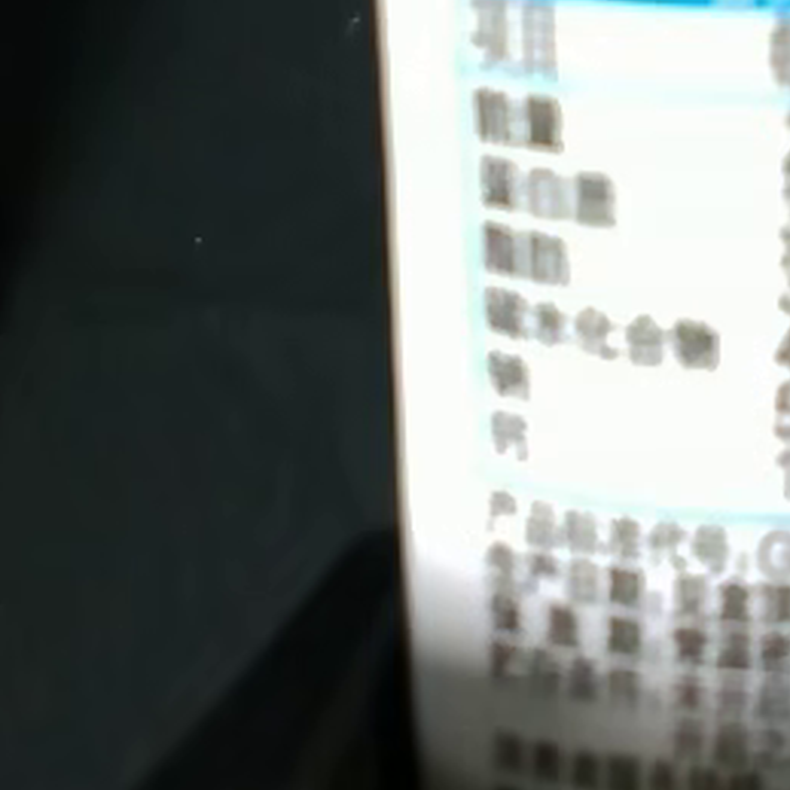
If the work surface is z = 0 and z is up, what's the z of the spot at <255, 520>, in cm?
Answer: approximately 0.0 centimetres
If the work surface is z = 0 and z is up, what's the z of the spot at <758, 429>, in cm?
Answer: approximately 29.8 centimetres
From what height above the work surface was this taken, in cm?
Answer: approximately 38.0 centimetres
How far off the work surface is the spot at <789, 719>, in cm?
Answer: approximately 29.1 centimetres
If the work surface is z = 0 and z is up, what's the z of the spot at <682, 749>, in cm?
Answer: approximately 29.0 centimetres
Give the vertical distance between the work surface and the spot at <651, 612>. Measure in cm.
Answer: approximately 29.3 centimetres
